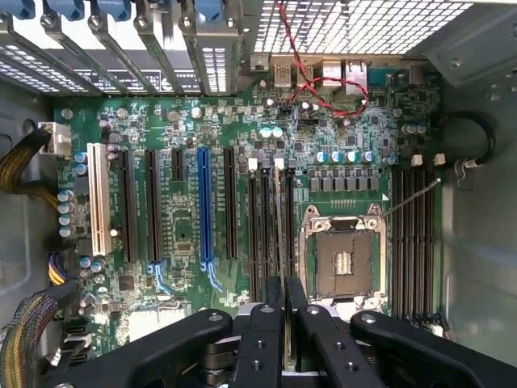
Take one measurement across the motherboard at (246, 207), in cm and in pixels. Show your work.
Real size ≈ 29.9 cm
Edge pixels: (61, 228), (417, 189)
Size in pixels = √((417 − 61)² + (228 − 189)²) = 358 px
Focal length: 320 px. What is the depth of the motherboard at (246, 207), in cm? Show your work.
Distance = focal length × real size / size in pixels = 320 × 29.9 / 358 = 26.7 cm
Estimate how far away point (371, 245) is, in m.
0.278
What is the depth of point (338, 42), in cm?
20.9
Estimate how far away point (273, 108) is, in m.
0.266
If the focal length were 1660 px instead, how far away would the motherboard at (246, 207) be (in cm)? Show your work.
Distance = focal length × real size / size in pixels = 1660 × 29.9 / 358 = 138.6 cm
